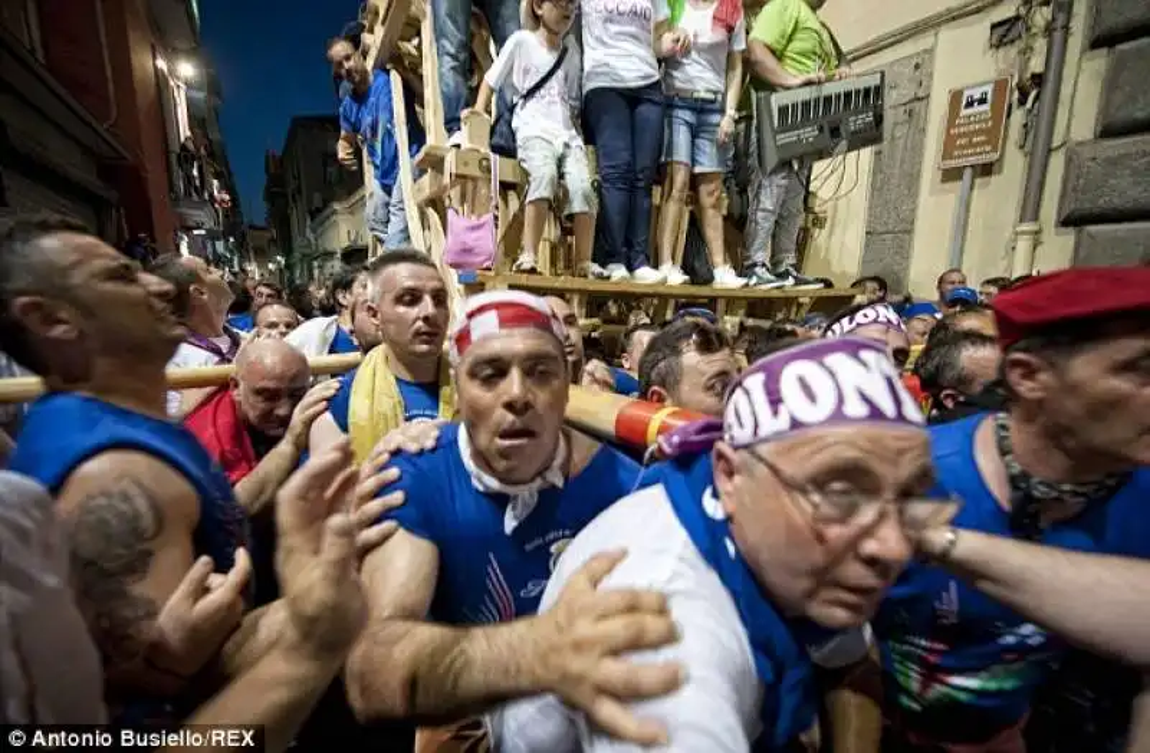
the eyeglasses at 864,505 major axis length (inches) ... 7.2
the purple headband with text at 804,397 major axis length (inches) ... 8.7
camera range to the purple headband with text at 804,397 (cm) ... 56.3
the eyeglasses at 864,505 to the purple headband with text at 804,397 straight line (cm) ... 10.3
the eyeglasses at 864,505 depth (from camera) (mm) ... 543
